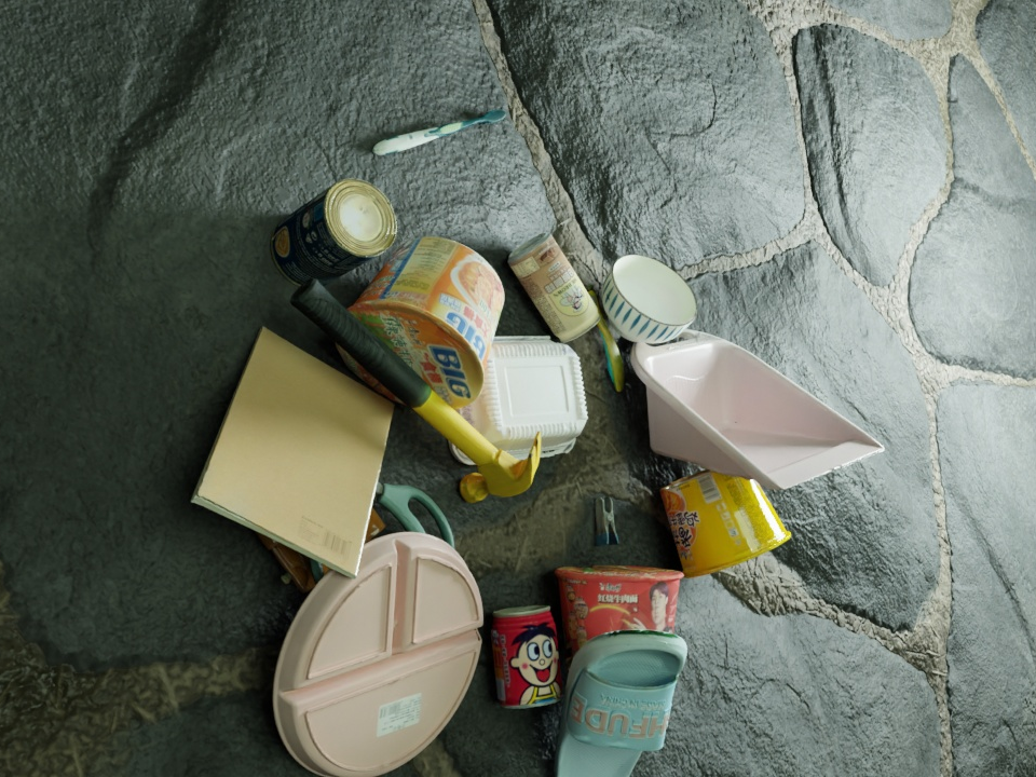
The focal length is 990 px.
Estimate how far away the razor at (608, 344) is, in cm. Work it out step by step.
Edges: (592, 289), (617, 392)
True size parallel to the image plane ≈ 12.7 cm
Apparent size = √((617 - 592)² + (392 - 289)²) = 106 px
Distance = focal length × true size / apparent size = 990 × 12.7 / 106 = 118.6 cm
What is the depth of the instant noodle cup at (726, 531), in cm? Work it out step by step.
Edges: (681, 566), (790, 531)
True size parallel to the image plane ≈ 13.6 cm
Apparent size = √((790 - 681)² + (566 - 531)²) = 114 px
Distance = focal length × true size / apparent size = 990 × 13.6 / 114 = 118.1 cm
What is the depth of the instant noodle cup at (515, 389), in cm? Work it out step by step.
Edges: (459, 410), (587, 410)
True size parallel to the image plane ≈ 13.8 cm
Apparent size = 587 - 459 = 128 px
Distance = focal length × true size / apparent size = 990 × 13.8 / 128 = 106.7 cm
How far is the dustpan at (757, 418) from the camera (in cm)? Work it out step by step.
Edges: (635, 373), (883, 451)
True size parallel to the image plane ≈ 30.6 cm
Apparent size = √((883 - 635)² + (451 - 373)²) = 260 px
Distance = focal length × true size / apparent size = 990 × 30.6 / 260 = 116.5 cm
